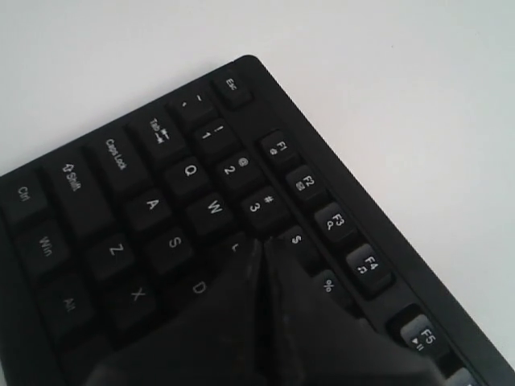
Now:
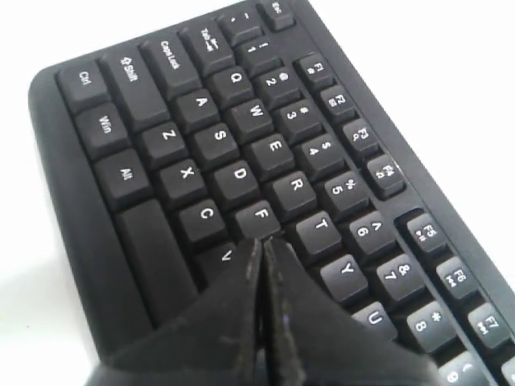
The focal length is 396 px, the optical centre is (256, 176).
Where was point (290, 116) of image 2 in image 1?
[253, 208]
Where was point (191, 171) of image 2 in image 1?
[143, 292]
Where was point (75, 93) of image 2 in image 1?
[13, 213]
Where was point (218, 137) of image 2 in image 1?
[172, 244]
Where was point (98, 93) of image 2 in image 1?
[38, 209]
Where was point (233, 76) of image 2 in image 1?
[187, 169]
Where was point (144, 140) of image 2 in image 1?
[88, 259]
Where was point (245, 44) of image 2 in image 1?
[198, 130]
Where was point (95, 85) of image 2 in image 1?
[34, 200]
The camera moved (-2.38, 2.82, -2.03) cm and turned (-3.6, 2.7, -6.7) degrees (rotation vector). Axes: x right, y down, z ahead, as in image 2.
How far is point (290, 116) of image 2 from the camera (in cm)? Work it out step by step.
Match in image 1: (253, 208)
Lens distortion: small
With the camera's turn undone = (253, 208) rotated by (3.6, -2.7, 6.7) degrees = (232, 181)
Parallax in y = 181 − 116 = 65 px
Pixels from centre = 181 − 176 = 5 px
Depth = (focal length × move down − pixels from centre × move ahead) / parallax = (396 × 2.82 − 5 × (-2.03)) / 65 = (1116.72 − (-10.15)) / 65 = 1126.87 / 65 = 17.3 cm
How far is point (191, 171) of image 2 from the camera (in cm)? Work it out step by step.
Match in image 1: (143, 292)
Lens distortion: small
With the camera's turn undone = (143, 292) rotated by (3.6, -2.7, 6.7) degrees = (113, 252)
Parallax in y = 252 − 171 = 81 px
Pixels from centre = 252 − 176 = 76 px
Depth = (focal length × move down − pixels from centre × move ahead) / parallax = (396 × 2.82 − 76 × (-2.03)) / 81 = (1116.72 − (-154.28)) / 81 = 1271 / 81 = 15.7 cm
